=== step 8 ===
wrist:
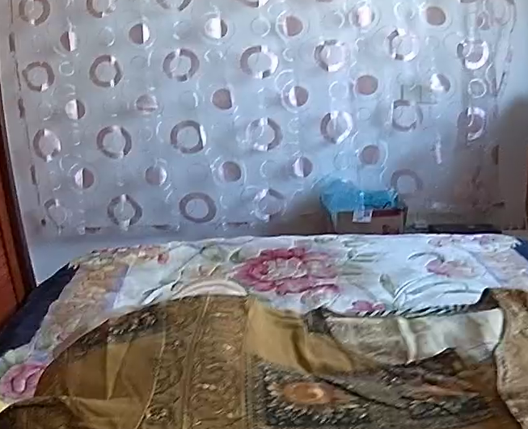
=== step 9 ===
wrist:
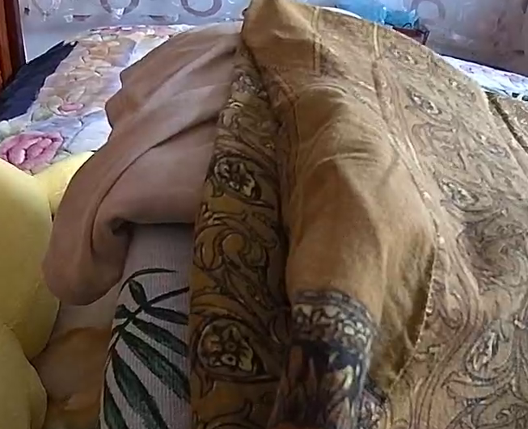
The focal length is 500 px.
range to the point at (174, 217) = 17 centimetres
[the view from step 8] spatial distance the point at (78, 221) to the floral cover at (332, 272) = 129 centimetres
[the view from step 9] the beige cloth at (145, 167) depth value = 18 centimetres
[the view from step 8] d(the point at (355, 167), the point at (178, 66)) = 83 centimetres
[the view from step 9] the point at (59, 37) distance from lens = 181 centimetres
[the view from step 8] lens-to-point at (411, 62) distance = 196 centimetres
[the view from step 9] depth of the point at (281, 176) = 16 centimetres
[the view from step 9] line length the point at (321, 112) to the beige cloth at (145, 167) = 7 centimetres
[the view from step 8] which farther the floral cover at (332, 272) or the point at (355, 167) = the point at (355, 167)
